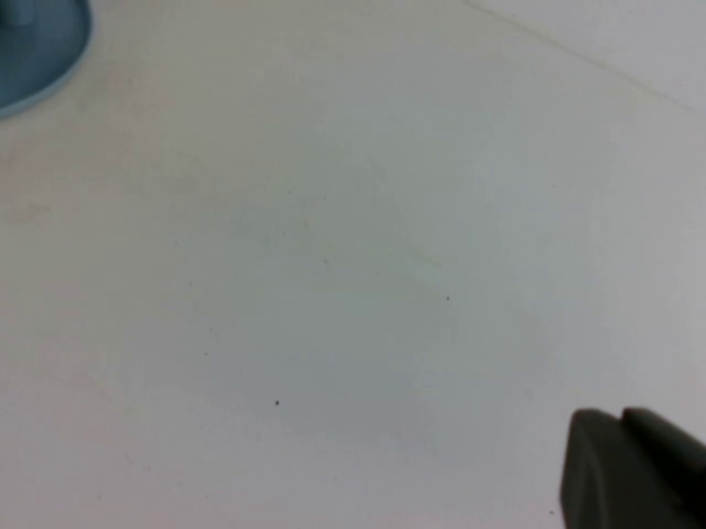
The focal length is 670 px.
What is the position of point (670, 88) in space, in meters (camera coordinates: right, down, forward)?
(0.255, -0.152, 0.540)

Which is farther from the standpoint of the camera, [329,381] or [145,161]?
[145,161]

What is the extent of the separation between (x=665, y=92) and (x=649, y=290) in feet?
0.707

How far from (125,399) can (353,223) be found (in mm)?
158

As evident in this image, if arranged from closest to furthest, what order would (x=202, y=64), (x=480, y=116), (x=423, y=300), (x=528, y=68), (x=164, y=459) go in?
(x=164, y=459) < (x=423, y=300) < (x=202, y=64) < (x=480, y=116) < (x=528, y=68)

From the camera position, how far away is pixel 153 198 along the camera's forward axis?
1.167 ft

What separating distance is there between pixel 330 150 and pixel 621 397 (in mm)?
218

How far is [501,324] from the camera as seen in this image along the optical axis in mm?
369

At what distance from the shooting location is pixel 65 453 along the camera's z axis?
0.899ft

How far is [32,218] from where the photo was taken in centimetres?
33.0

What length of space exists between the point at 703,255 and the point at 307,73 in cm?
28.8

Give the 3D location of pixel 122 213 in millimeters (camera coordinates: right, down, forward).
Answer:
(-117, -34, 346)

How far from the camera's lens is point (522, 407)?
1.125 ft

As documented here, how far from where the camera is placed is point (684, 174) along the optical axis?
1.607 feet

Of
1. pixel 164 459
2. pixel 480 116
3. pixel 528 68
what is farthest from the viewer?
pixel 528 68

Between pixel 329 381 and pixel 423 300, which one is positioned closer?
pixel 329 381

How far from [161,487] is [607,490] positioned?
223mm

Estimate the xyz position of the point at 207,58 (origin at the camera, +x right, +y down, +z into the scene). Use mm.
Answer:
(-91, -140, 427)

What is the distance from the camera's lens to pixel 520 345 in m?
0.364

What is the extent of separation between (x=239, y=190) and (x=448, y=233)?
12.4 cm

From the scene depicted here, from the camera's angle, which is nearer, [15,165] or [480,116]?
[15,165]

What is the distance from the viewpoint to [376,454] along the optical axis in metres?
0.308

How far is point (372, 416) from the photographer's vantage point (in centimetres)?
31.8
